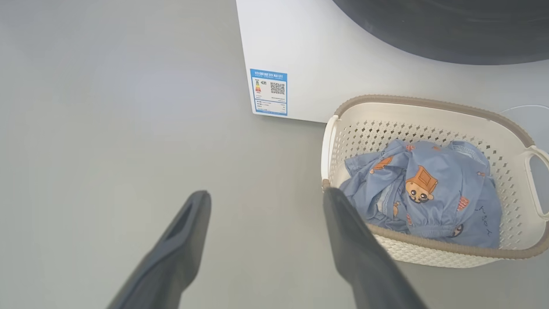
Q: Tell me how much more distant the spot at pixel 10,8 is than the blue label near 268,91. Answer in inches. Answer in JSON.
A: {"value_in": 13.7}
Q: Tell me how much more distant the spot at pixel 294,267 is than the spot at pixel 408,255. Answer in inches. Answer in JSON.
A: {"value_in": 2.4}
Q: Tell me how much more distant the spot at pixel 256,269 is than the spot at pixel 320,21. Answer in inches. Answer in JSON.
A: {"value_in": 2.3}
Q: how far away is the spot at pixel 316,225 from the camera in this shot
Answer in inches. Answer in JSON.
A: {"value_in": 18.7}
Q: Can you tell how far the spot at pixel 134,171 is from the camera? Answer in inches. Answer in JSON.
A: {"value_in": 21.2}
